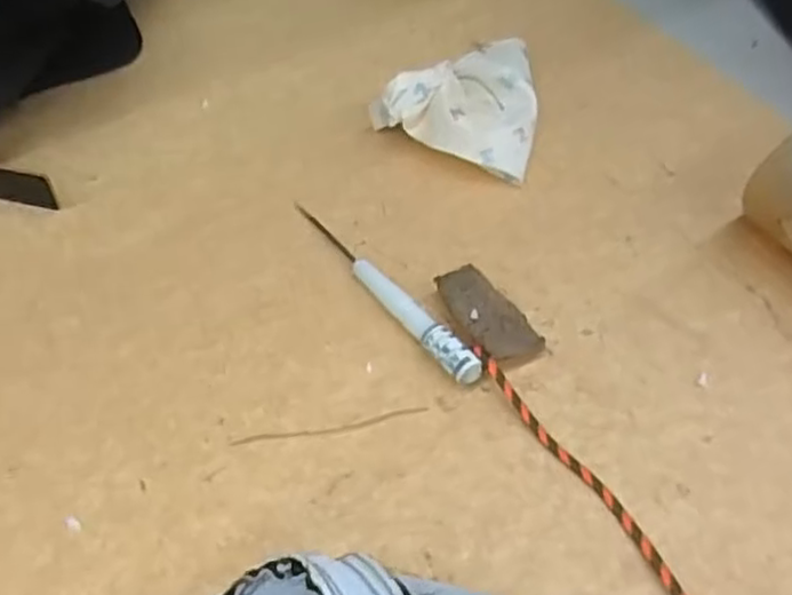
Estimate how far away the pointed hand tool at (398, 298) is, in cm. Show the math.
Edges: (300, 205), (477, 381)
Actual span parallel to the image plane ≈ 11.4 cm
Apparent span = √((477 − 300)² + (381 − 205)²) = 250 px
Focal length ≈ 780 px
Distance = focal length × actual span ÷ apparent span = 780 × 11.4 ÷ 250 = 35.6 cm
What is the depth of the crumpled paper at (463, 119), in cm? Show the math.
Edges: (370, 110), (537, 110)
Actual span parallel to the image plane ≈ 8.9 cm
Apparent span = 537 − 370 = 167 px
Distance = focal length × actual span ÷ apparent span = 780 × 8.9 ÷ 167 = 41.6 cm
